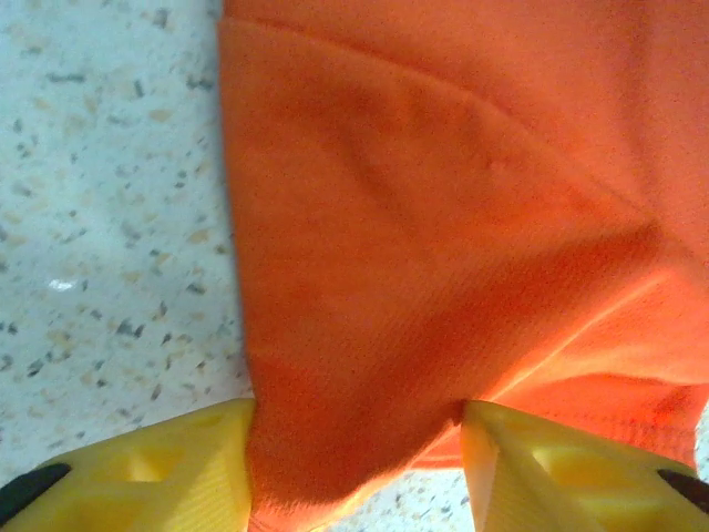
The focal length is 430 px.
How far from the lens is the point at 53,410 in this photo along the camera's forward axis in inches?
3.97

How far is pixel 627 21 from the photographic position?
0.341 feet

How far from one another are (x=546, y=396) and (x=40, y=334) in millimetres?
131

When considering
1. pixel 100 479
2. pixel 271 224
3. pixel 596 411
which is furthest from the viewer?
pixel 596 411

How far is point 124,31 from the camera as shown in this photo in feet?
0.27

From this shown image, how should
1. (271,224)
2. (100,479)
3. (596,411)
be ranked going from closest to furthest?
(100,479), (271,224), (596,411)

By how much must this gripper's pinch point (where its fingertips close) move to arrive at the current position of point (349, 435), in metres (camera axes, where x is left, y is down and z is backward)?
(0.002, 0.005, -0.007)

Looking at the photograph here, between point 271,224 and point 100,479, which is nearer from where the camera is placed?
point 100,479

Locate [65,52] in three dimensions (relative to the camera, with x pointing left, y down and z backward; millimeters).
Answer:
(55, -40, -81)

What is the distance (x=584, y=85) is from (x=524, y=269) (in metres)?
0.05

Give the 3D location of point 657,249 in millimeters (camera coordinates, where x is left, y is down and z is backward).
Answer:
(-75, -4, -106)

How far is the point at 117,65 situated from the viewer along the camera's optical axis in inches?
3.29

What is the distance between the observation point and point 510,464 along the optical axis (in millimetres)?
66

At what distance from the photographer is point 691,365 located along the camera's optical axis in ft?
0.41

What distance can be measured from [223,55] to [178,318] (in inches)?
2.31

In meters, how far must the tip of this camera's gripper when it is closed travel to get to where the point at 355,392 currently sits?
0.01

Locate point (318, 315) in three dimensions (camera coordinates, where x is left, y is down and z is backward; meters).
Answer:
(0.008, 0.012, -0.102)

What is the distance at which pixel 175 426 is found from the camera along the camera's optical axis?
0.08 meters

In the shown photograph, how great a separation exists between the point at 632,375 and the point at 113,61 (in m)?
0.15

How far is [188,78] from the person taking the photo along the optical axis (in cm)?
8.7

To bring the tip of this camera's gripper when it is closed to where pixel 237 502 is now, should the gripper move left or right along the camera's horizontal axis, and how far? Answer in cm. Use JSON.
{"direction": "left", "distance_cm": 2.3}

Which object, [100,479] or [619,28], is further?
[619,28]

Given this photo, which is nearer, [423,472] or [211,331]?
[211,331]

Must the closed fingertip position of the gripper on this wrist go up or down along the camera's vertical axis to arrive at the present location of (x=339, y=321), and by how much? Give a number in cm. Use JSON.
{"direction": "up", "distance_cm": 2.1}

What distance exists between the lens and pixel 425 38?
9.4 cm

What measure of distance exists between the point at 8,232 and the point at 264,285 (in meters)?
0.05

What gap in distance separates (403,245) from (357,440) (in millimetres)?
47
